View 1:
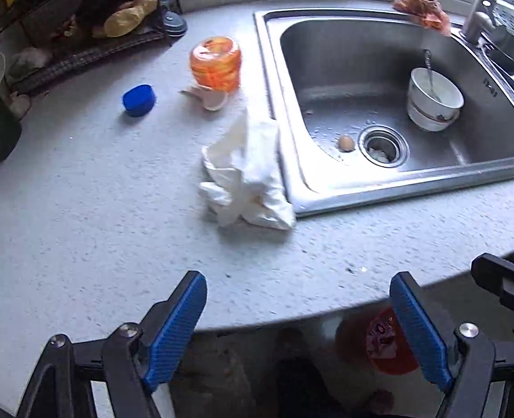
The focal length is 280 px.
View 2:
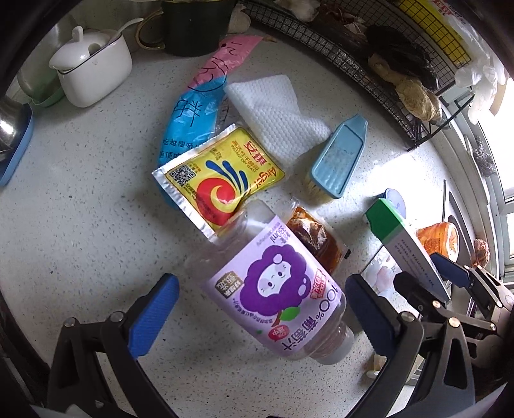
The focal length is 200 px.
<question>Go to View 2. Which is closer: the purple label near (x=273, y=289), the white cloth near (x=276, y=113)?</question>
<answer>The purple label is closer.</answer>
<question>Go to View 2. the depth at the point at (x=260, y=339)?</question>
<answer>It's roughly 10.3 cm from the lens.</answer>
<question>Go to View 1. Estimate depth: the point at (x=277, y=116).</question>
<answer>I'd say 29.0 cm.</answer>
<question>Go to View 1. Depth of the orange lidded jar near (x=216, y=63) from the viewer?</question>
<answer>The camera is 27.0 cm from the orange lidded jar near (x=216, y=63).</answer>
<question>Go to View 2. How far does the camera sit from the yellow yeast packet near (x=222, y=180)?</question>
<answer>Roughly 13.9 cm from the viewpoint.</answer>
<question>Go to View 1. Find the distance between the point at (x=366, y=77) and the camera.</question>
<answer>Around 52.1 cm.</answer>
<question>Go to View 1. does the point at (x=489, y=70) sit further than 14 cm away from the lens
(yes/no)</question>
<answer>Yes</answer>
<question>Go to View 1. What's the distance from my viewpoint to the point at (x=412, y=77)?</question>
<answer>I'd say 42.1 cm.</answer>
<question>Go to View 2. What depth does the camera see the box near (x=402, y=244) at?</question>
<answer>12.2 cm.</answer>
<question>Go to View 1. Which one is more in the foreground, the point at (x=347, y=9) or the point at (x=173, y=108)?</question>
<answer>That would be the point at (x=173, y=108).</answer>
